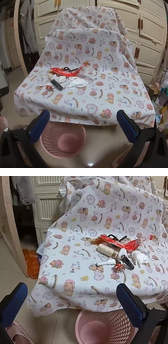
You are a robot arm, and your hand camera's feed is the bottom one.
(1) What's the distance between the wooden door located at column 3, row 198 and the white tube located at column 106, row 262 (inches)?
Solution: Estimated: 20.8 in.
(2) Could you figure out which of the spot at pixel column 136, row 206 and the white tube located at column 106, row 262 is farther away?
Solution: My answer is the spot at pixel column 136, row 206.
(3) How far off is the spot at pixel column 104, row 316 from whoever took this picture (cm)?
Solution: It's about 49.6 cm away.
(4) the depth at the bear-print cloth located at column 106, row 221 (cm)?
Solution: The depth is 37.4 cm.
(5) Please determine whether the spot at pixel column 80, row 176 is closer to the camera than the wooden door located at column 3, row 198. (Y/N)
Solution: N
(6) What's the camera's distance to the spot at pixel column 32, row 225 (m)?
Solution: 1.000 m.
